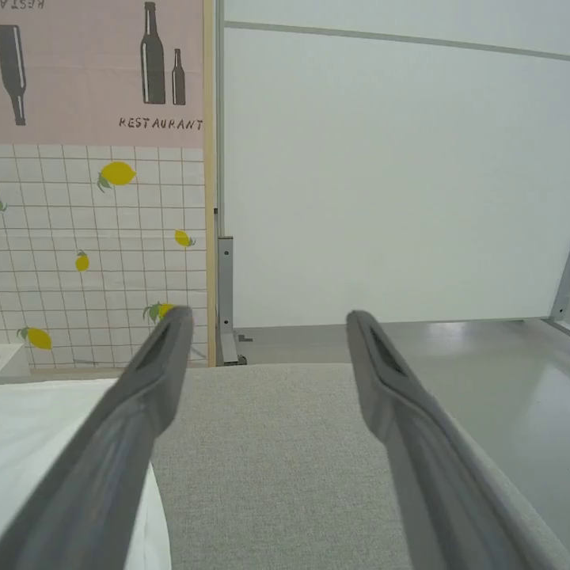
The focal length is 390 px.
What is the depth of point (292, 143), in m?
1.033
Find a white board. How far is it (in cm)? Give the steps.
Pixel: (416, 151)
Opposite edges: (407, 321), (425, 44)
Apparent size = sqrt((425 - 407)**2 + (321 - 44)**2) = 278 px
True size ~ 79.3 cm
Distance = focal length * true size / apparent size = 390 * 79.3 / 278 = 111.2 cm
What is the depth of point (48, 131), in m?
0.804
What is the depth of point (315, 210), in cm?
110.4
